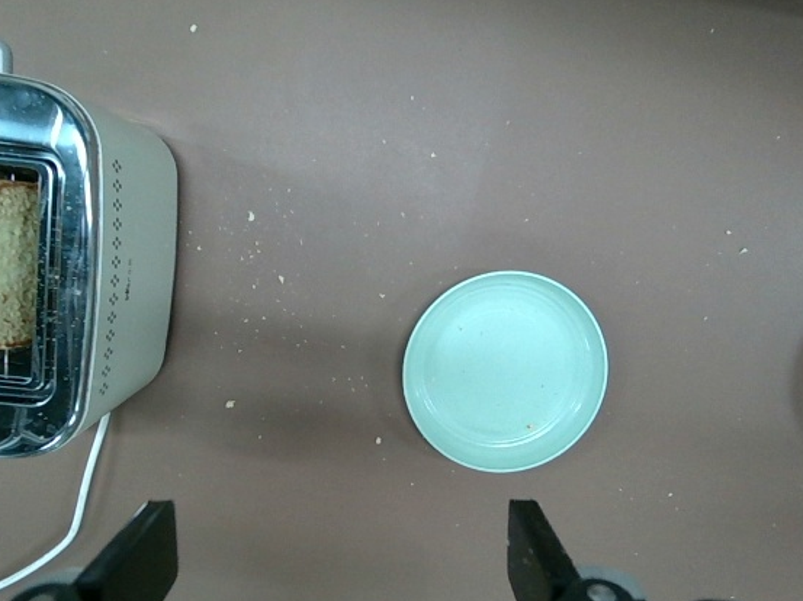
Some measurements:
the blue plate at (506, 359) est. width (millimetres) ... 199
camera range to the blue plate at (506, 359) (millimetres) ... 554
